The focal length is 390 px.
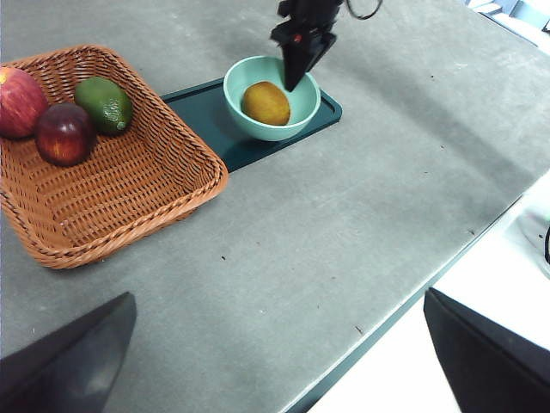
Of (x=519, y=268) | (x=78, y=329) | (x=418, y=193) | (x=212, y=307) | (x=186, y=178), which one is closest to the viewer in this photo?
(x=78, y=329)

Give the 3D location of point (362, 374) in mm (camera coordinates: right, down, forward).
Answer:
(76, 159, 371)

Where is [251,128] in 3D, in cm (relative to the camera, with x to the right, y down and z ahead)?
(-3.9, -10.0, 49.9)

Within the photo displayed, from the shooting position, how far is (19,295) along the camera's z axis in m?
0.36

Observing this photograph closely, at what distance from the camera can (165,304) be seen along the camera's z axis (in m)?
0.38

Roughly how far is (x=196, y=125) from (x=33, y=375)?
489 mm

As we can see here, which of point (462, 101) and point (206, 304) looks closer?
point (206, 304)

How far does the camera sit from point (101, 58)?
0.51m

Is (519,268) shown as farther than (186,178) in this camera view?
Yes

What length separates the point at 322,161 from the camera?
543 mm

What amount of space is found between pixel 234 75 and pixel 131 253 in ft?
0.89

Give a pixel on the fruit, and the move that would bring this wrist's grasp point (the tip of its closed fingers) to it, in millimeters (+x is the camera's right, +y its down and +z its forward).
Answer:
(265,102), offset (-21, -165, 386)

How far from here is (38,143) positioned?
1.367 ft

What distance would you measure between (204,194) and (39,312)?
181 mm

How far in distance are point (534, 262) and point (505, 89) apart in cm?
41.9

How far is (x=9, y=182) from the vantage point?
369 mm

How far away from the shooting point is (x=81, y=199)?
0.42 meters

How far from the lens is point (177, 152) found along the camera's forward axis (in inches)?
17.59
